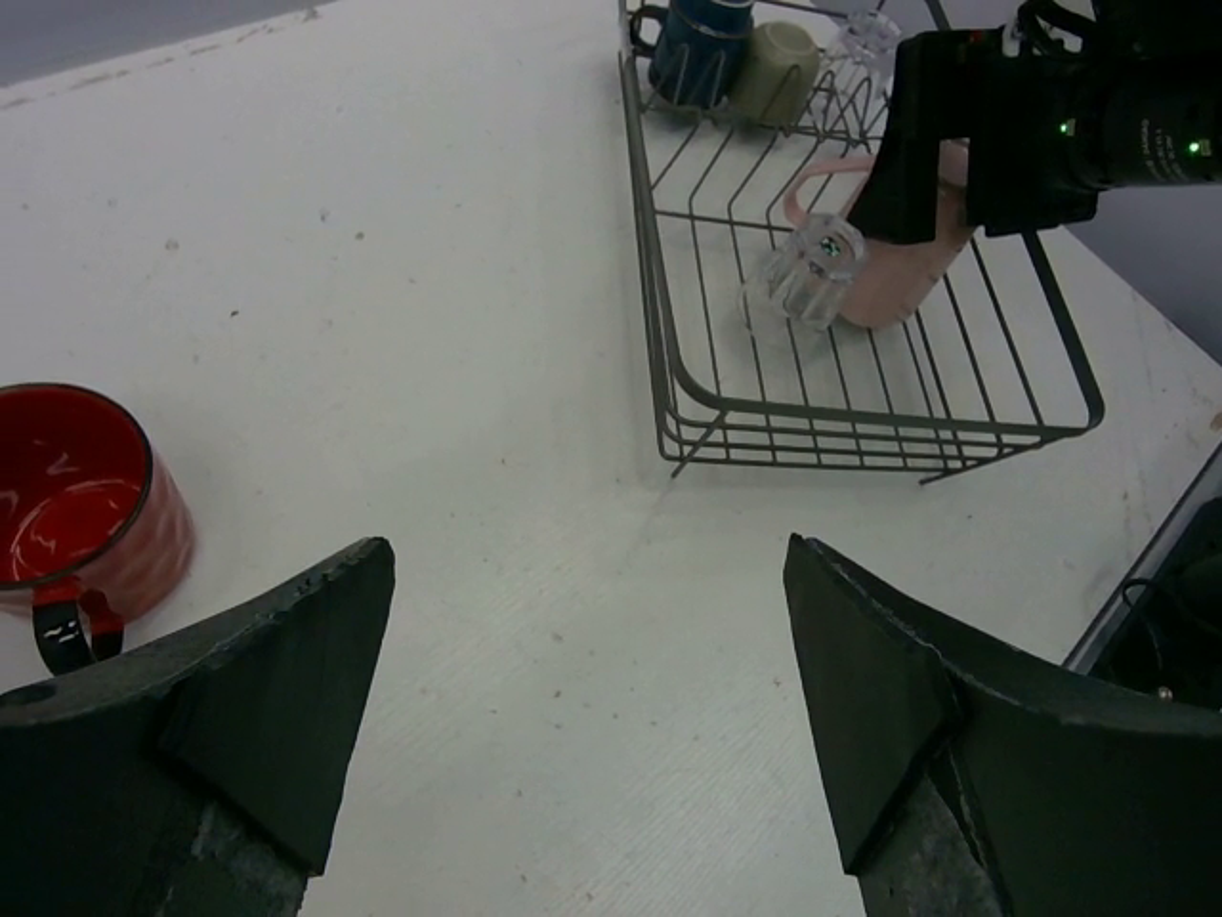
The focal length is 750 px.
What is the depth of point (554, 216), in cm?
52.2
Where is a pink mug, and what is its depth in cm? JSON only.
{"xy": [898, 268], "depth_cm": 46.0}
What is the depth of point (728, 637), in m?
0.417
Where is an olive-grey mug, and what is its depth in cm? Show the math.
Location: (779, 67)
Opposite edges: (745, 63), (811, 88)
Size in pixels = sqrt((811 - 745)^2 + (88 - 63)^2) = 71 px
True size ≈ 5.4 cm
Depth = focal length * true size / size in pixels = 750 * 5.4 / 71 = 57.0 cm
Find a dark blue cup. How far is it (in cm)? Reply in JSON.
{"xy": [703, 48], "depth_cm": 52.7}
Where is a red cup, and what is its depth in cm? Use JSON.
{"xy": [77, 507], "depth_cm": 35.6}
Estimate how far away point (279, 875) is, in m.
0.101
